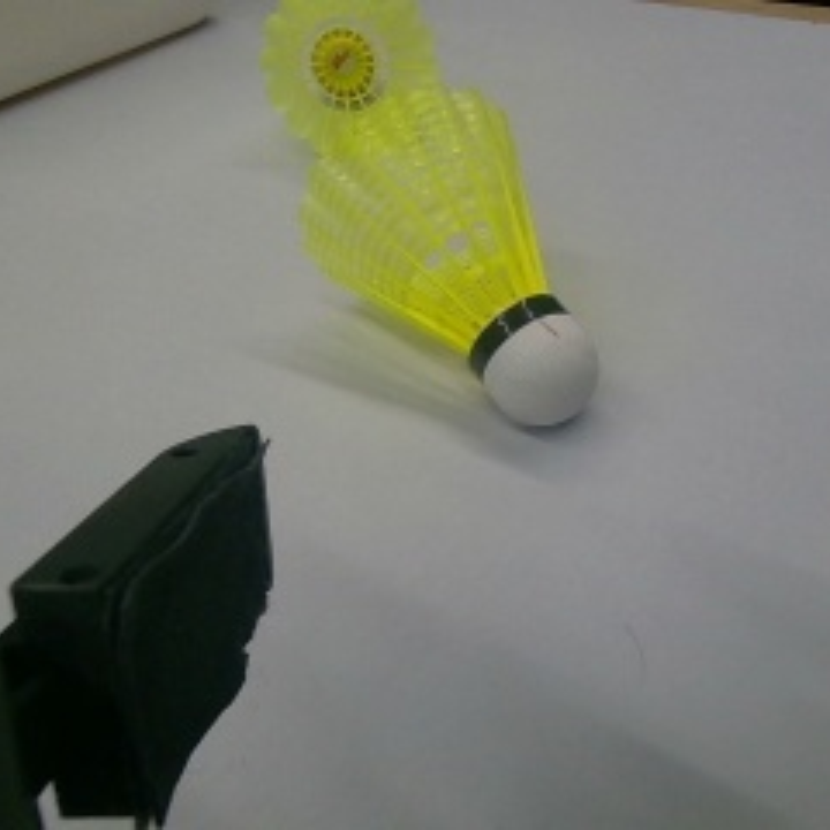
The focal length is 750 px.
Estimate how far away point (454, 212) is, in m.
0.175
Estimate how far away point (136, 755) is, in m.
0.064
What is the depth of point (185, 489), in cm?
7.7
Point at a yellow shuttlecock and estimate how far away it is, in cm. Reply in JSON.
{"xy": [416, 212], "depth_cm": 17.5}
